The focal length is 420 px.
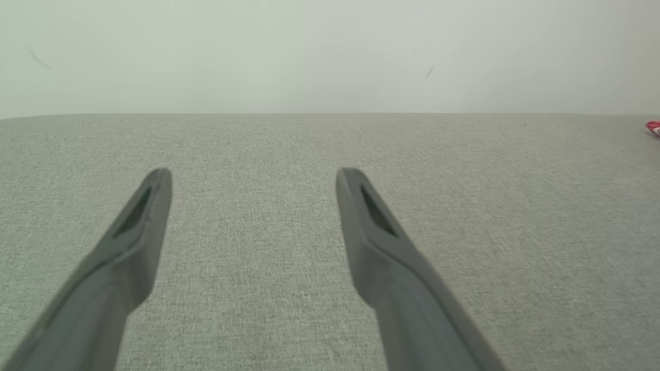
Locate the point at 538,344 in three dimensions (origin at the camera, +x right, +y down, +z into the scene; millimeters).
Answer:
(99, 76, 220)

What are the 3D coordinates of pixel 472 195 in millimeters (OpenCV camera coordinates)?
(98, 6, 316)

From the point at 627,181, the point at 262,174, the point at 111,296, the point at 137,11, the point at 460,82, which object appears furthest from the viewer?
the point at 460,82

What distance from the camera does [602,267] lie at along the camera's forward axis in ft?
0.891

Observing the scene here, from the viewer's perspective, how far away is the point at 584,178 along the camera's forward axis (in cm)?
36.1

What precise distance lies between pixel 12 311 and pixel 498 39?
0.644m

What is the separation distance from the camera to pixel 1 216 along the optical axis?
0.232 metres

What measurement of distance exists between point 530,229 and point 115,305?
0.276 m

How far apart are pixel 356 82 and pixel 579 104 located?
0.358 meters

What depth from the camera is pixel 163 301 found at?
202 millimetres

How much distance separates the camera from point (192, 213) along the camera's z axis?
0.843 ft

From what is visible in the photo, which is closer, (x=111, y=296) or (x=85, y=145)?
(x=111, y=296)

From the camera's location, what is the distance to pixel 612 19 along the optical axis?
25.23 inches

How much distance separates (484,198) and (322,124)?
0.522 feet

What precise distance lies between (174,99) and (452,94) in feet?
1.332

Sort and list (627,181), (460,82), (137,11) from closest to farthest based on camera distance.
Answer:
(627,181)
(137,11)
(460,82)

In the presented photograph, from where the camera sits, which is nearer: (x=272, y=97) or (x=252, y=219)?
(x=252, y=219)

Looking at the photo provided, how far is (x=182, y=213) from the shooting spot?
0.839ft

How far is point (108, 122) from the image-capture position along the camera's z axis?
36.3 centimetres

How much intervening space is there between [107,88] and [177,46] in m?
0.115

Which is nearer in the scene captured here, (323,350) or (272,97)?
(323,350)

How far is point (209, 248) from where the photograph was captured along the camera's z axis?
0.769ft

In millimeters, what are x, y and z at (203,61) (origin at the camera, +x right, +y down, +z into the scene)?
(-171, -168, 531)
